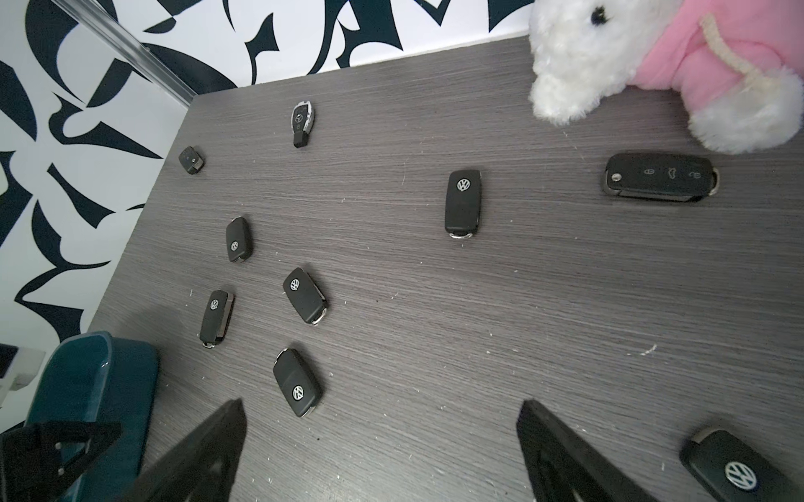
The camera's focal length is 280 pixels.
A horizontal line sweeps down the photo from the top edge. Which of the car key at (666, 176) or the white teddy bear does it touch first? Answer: the white teddy bear
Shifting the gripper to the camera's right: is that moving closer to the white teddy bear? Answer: yes
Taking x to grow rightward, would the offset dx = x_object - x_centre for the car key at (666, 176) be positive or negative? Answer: positive
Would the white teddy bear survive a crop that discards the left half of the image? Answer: yes
